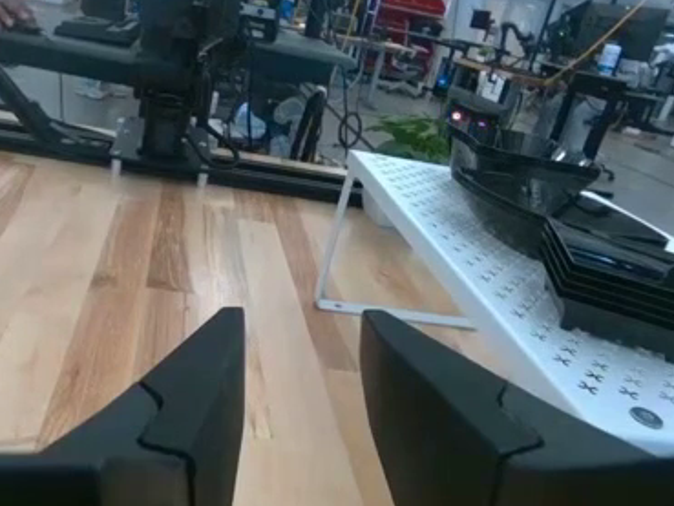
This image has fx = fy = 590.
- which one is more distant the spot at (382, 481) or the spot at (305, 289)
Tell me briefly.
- My answer is the spot at (305, 289).
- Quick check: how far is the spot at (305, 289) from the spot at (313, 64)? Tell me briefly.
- Somewhere around 98.8 cm.
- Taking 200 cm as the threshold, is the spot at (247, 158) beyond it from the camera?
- no
